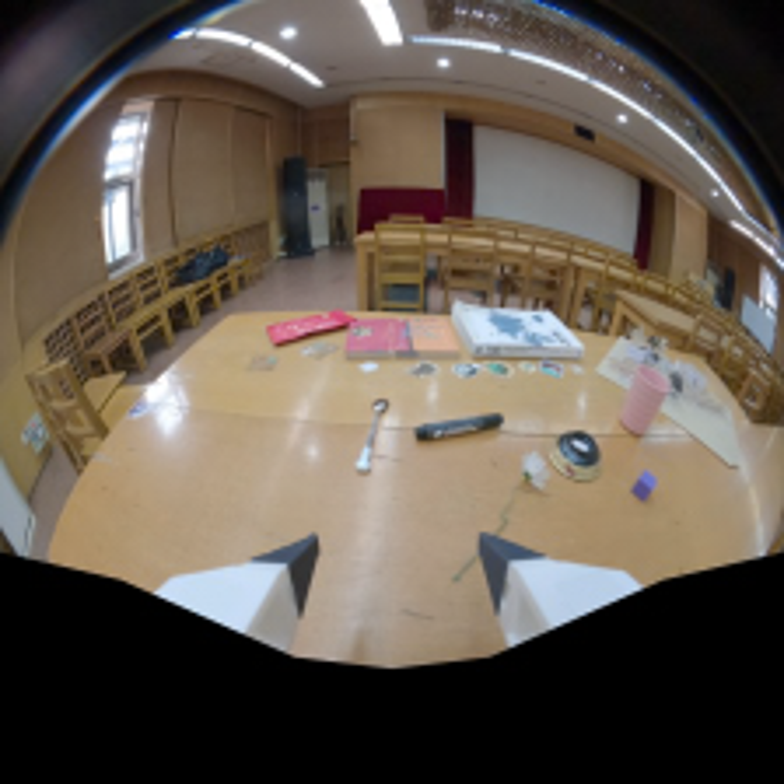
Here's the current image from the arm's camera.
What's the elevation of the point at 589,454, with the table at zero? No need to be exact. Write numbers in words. Twenty-six millimetres
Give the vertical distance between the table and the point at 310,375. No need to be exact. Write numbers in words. Zero millimetres
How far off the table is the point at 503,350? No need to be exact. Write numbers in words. Eighteen millimetres
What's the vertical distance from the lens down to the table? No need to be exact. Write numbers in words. Three hundred six millimetres
